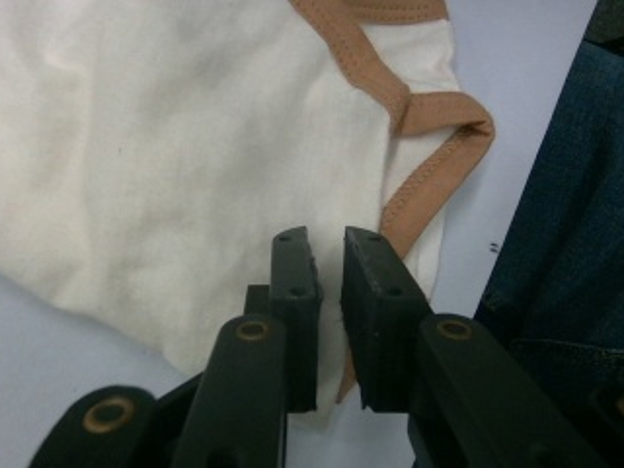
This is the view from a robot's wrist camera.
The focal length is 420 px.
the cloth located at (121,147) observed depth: 4 in
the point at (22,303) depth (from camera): 5 in
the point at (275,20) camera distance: 5 in
